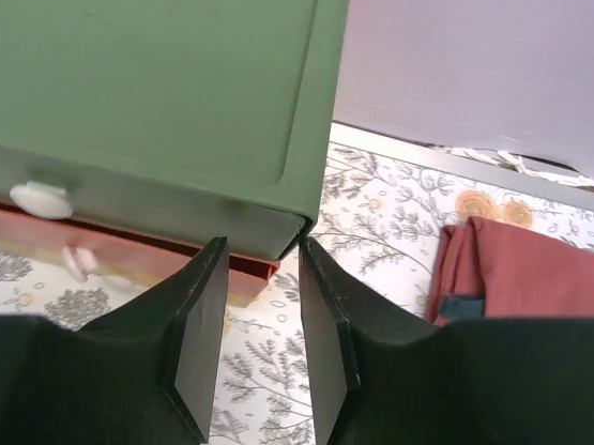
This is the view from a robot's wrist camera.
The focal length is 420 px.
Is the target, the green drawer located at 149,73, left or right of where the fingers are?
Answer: Left
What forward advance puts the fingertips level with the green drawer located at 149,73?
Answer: 3.9 cm
